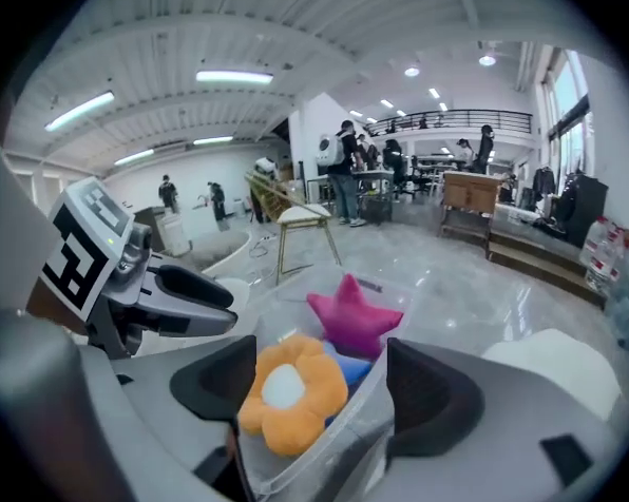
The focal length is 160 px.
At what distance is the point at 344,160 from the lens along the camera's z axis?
6.547ft

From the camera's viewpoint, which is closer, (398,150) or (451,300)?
(451,300)

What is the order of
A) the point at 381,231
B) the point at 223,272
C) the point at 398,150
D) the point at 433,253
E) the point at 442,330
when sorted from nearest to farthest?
the point at 223,272
the point at 442,330
the point at 433,253
the point at 381,231
the point at 398,150

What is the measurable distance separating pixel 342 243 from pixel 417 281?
35.26 inches

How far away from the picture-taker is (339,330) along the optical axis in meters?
0.506

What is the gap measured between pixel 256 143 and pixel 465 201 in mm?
5778

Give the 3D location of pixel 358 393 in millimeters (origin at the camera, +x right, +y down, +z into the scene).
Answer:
(80, 269, 230)

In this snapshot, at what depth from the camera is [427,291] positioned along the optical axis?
0.823 metres

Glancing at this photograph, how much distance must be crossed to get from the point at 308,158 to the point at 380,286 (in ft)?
11.539

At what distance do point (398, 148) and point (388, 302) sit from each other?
9.871ft

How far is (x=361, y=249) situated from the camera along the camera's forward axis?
149.9 cm

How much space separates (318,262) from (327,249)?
28.1cm

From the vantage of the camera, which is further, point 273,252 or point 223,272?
point 273,252

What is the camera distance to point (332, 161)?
72.92 inches

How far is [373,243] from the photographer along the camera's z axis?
5.310ft

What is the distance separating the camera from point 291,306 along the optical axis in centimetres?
62.0

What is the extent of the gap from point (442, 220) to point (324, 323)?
199.4 centimetres

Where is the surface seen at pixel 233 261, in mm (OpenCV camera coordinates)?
(-251, 30, 468)

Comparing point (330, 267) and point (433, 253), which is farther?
point (433, 253)

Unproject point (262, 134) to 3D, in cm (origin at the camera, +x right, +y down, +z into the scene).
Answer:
(-161.8, -357.9, 420.5)

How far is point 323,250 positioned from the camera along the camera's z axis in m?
1.590

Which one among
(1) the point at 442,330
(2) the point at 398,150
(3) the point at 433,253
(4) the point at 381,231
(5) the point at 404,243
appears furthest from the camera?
(2) the point at 398,150

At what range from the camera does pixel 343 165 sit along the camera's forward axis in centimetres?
203.8
